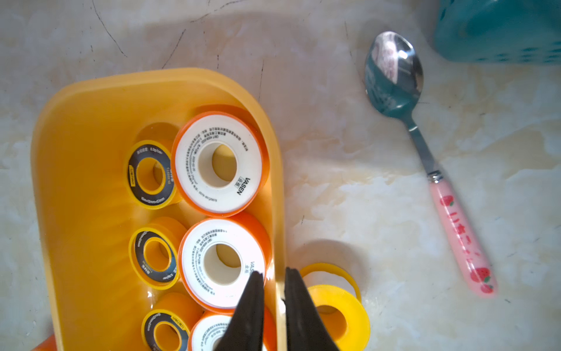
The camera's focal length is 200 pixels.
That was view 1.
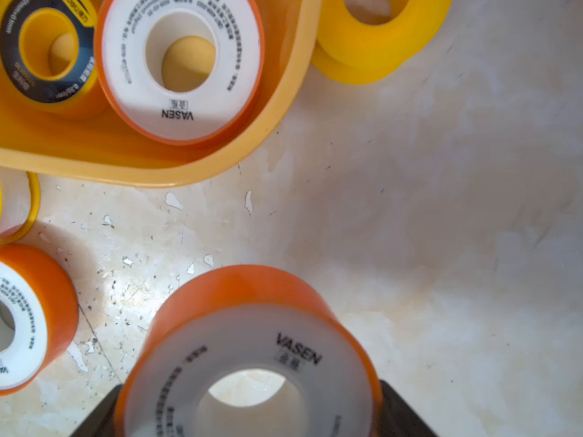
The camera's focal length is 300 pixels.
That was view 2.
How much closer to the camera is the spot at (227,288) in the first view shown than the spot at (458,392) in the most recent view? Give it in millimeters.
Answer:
25 mm.
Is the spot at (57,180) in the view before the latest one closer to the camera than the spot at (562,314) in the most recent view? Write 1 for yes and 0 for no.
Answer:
1
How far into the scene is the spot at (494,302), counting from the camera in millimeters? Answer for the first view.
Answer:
143 mm.
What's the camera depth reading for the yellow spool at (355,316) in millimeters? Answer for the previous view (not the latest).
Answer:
138 mm.
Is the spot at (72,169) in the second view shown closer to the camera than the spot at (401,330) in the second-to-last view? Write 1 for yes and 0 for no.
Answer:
1
